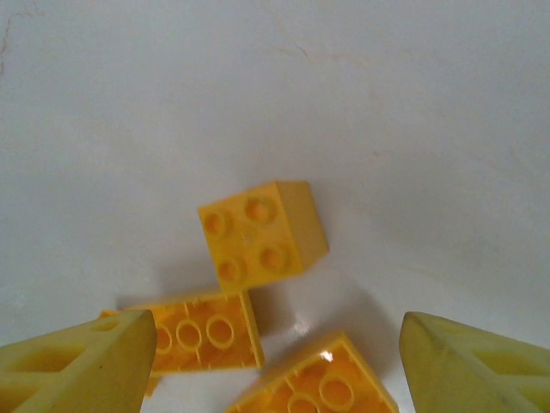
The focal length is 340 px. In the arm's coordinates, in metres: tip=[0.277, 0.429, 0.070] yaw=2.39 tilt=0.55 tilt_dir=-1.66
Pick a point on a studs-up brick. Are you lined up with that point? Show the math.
Studs-up brick: at (262, 231)
Spot straight below the gripper: (321, 280)
Error right in the image ≈ -0.012 m
Error up in the image ≈ 0.024 m
Image right, in the arm's axes = (cos(yaw), sin(yaw)) = (cos(2.39), sin(2.39)) = (-0.731, 0.683)
Image up, in the arm's axes = (-sin(yaw), cos(yaw)) = (-0.683, -0.731)
Move = error right × image right + error up × image up = -0.012 × (-0.731, 0.683) + 0.024 × (-0.683, -0.731) = (-0.008, -0.026) m
New position = tip + move = (0.277, 0.429) + (-0.008, -0.026) = (0.269, 0.403) m
Distance to move = √((-0.008)² + (-0.026)²) = 0.027 m
Lined up (within 0.02 m)? 0.027 ≥ 0.02, so no
